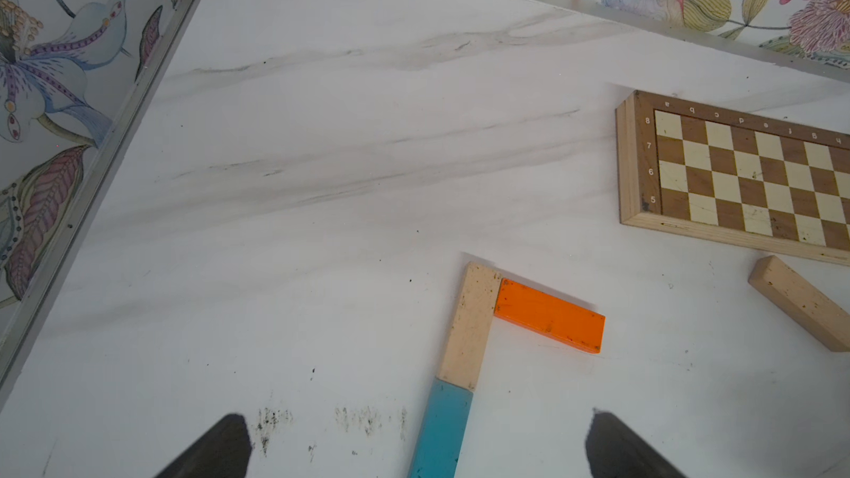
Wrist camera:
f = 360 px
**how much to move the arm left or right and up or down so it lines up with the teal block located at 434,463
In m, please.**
Correction is 0.01 meters to the right and 0.16 meters down.

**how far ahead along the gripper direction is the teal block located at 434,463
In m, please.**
0.09 meters.

